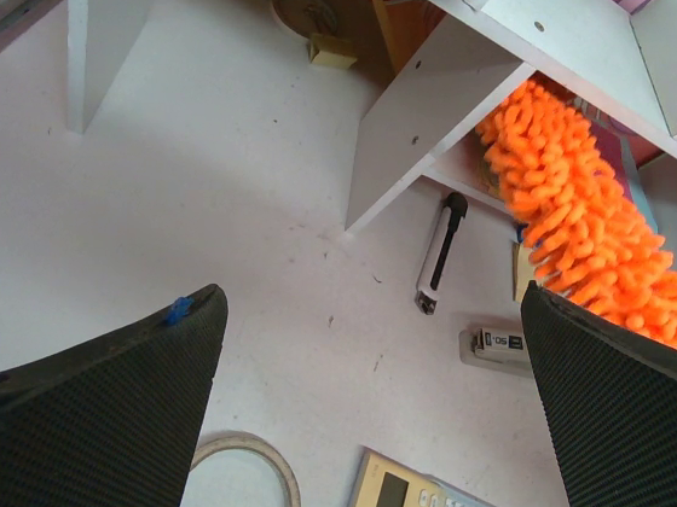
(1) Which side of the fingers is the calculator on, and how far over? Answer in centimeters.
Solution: 1.3 to the right
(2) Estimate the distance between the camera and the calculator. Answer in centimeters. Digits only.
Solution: 35.8
